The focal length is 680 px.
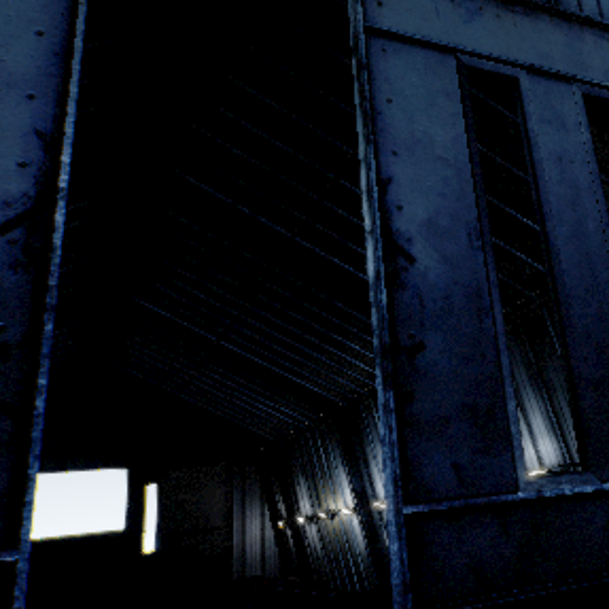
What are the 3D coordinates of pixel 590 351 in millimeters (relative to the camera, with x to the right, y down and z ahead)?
(2719, 453, 6078)

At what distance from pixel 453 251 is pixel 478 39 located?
2631mm

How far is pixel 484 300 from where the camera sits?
5910mm

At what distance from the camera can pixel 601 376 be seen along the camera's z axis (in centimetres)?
602

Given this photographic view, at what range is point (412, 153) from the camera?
618cm

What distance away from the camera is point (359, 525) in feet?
122

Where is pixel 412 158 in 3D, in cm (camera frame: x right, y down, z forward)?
(103, -137, 617)

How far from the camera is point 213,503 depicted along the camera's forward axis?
1981 inches

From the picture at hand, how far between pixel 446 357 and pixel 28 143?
3494 mm

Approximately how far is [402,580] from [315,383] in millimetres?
30193

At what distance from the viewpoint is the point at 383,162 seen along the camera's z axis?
6.05 meters

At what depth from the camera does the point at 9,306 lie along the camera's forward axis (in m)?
4.88

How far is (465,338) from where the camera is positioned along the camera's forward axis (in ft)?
18.8

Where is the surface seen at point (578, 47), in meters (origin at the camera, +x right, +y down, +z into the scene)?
(3.25, -3.07, 7.40)

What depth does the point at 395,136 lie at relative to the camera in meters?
6.18
